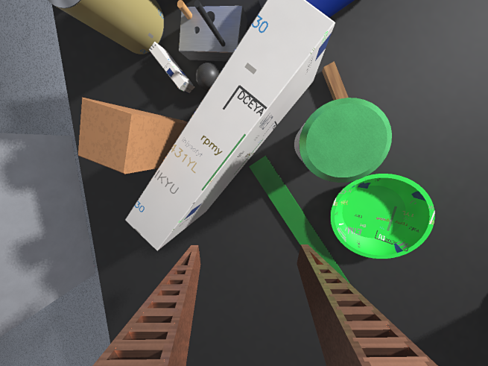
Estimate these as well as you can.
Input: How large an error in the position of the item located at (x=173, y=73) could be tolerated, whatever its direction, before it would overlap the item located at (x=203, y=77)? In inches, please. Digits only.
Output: 0.5
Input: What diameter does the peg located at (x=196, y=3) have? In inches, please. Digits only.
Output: 0.2
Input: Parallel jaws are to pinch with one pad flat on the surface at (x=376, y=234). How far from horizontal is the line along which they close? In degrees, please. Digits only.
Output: 88
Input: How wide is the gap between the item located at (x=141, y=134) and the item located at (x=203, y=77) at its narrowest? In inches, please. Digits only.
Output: 1.8
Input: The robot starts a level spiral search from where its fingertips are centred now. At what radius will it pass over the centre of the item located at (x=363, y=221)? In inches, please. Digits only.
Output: 4.9
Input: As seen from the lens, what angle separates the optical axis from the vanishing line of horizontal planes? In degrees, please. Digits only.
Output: 73
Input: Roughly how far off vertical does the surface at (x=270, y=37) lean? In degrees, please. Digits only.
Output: 90
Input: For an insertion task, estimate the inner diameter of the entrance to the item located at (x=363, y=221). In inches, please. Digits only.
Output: 3.7
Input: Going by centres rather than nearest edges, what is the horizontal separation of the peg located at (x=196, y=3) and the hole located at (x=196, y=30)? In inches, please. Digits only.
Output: 1.5
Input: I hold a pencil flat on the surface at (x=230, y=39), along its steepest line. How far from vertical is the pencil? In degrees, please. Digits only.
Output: 90
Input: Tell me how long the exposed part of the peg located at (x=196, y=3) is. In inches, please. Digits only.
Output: 2.7
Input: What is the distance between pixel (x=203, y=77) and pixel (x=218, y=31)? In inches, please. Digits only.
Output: 2.1
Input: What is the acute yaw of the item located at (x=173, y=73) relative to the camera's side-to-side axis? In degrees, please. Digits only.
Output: 51
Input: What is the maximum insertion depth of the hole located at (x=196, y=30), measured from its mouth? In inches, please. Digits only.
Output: 0.3
